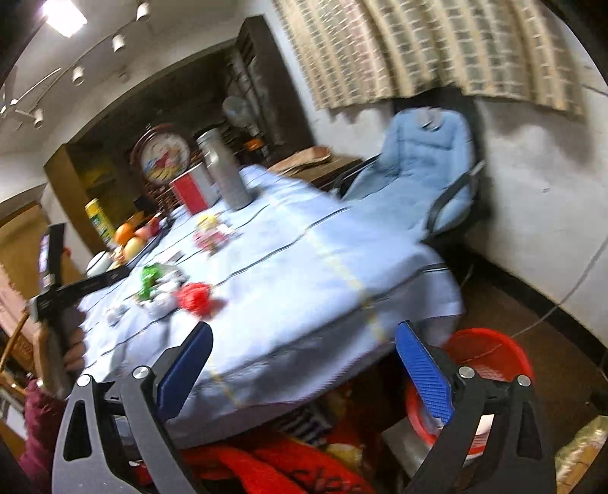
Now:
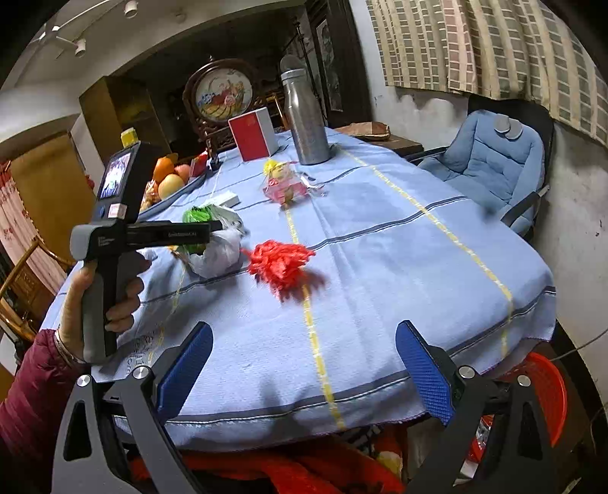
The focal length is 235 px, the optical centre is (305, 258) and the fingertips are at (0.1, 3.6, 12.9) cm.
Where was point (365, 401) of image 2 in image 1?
[242, 380]
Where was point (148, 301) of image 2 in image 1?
[123, 342]
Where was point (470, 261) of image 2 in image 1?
[328, 265]
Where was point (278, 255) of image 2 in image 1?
[188, 292]
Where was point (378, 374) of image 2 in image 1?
[245, 360]
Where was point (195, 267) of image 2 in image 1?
[151, 311]
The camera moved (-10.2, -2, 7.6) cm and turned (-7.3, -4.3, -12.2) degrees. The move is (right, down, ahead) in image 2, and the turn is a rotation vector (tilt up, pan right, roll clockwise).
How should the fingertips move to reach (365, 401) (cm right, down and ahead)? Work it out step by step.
Same point in image 1: (242, 380)
Lens distortion: too large to triangulate
Depth by eye ~ 12.9 cm
Right of the camera ~ 3.9 cm
Down from the camera ~ 9.3 cm
Offset = (right, down, depth) - fingertips = (3.9, 9.3, 12.9) - (0.1, 3.6, 12.9) = (3.8, 5.7, 0.0) cm
Between the fingers? no
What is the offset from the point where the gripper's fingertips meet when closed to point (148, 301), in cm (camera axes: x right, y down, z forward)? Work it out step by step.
Same point in image 1: (123, 342)
Lens distortion: too large to triangulate
Depth by eye ~ 25.5 cm
Right of the camera ~ -20.7 cm
Down from the camera ~ 5.7 cm
Offset = (right, down, depth) - fingertips = (-20.7, 5.7, 25.5) - (0.1, 3.6, 12.9) = (-20.8, 2.1, 12.6) cm
Between the fingers? no
